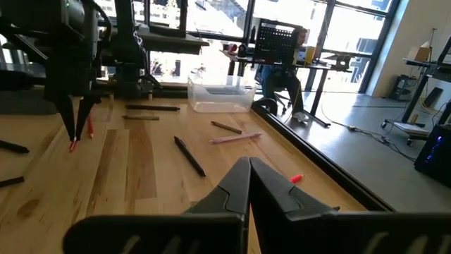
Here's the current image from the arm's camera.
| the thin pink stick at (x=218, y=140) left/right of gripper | left |
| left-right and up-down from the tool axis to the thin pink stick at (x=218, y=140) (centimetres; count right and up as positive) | -3.5, -15.1 |
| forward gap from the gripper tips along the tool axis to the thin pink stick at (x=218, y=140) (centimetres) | 37.2 |
